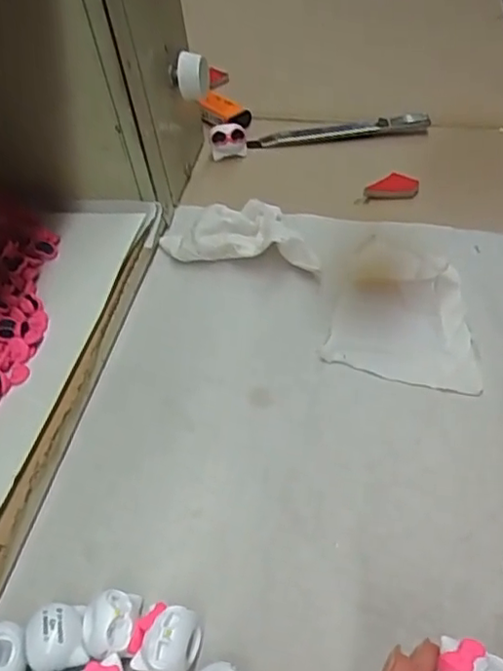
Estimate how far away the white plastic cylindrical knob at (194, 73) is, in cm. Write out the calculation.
Opposite edges: (192, 52), (192, 101)
Real span ≈ 3.0 cm
Span in the image = 101 - 52 = 49 px
Focal length ≈ 600 px
Depth = focal length · real span / span in the image = 600 · 3.0 / 49 = 36.7 cm
